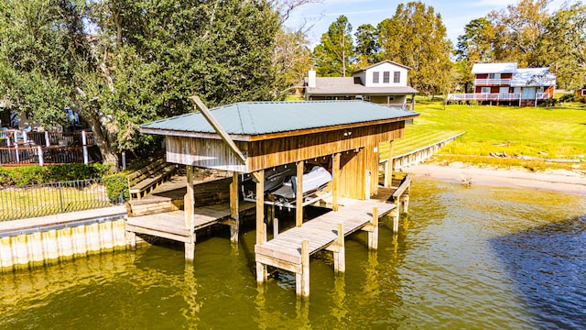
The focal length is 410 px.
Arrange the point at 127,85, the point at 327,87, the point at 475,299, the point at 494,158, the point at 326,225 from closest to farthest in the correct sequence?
the point at 475,299, the point at 326,225, the point at 127,85, the point at 494,158, the point at 327,87

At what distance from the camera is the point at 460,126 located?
51.1m

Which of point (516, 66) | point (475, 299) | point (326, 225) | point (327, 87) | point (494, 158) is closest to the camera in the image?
point (475, 299)

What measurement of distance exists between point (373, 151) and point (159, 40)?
12.9 metres

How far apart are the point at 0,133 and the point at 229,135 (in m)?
21.6

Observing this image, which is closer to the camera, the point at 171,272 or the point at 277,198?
the point at 171,272

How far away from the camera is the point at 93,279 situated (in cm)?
1532

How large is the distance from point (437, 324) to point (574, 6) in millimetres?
67849

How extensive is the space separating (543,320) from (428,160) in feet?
89.1

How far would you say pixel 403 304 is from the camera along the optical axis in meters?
14.1

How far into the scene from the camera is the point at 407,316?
13406mm

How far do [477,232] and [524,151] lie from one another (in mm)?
22007

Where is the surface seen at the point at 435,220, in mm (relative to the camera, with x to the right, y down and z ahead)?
(8066, 3138, 23219)

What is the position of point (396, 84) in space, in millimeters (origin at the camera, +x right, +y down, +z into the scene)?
(13383, -10317, 52781)

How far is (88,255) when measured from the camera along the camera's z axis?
1709cm

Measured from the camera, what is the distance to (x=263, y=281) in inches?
592

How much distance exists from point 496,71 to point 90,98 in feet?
209

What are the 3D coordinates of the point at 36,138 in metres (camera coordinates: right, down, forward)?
(-16.09, -1.63, 25.67)

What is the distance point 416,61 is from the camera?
2667 inches

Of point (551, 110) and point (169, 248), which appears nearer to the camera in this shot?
point (169, 248)

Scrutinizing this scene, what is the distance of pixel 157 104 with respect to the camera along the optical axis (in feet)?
68.3

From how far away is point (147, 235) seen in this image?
18.1 meters

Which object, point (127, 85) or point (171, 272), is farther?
point (127, 85)
